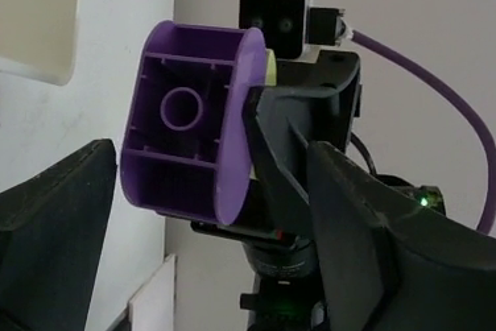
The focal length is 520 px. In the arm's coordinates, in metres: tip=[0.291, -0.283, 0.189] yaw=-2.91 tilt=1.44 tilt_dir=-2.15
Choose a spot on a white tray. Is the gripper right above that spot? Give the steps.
White tray: at (7, 20)
Spot straight below the gripper: (200, 149)
Error right in the image ~ 0.154 m (measured parallel to the ground, though from here the point appears left of the landing spot)
Error up in the image ~ 0.040 m
Image right, in the arm's axes = (cos(yaw), sin(yaw)) = (cos(-2.91), sin(-2.91)) = (-0.973, -0.230)
Image up, in the arm's axes = (-sin(yaw), cos(yaw)) = (0.230, -0.973)
Move = error right * image right + error up * image up = 0.154 * (-0.973, -0.230) + 0.040 * (0.230, -0.973) = (-0.141, -0.074) m
New position = tip + move = (0.291, -0.283) + (-0.141, -0.074) = (0.150, -0.357) m
Distance to move = sqrt((-0.141)**2 + (-0.074)**2) = 0.159 m
Lined up (within 0.02 m)? 0.159 >= 0.02, so no
